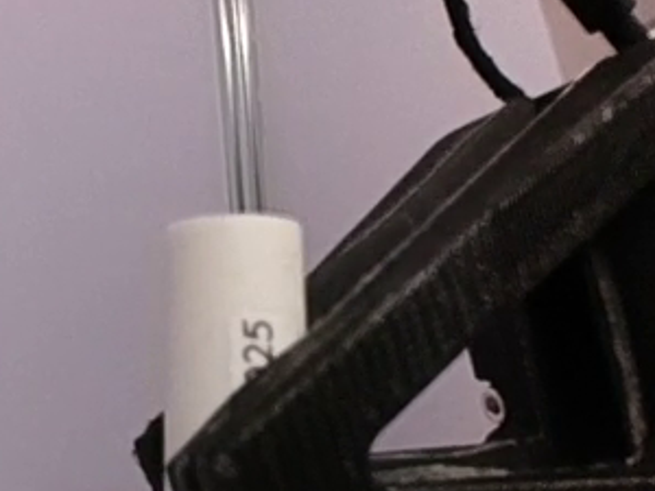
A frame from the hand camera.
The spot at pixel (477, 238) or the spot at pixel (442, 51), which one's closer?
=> the spot at pixel (477, 238)
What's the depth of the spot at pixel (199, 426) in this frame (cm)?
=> ~6.9 cm
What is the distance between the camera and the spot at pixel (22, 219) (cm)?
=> ~60.3 cm
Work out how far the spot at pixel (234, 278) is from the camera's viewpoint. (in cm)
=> ~7.1 cm
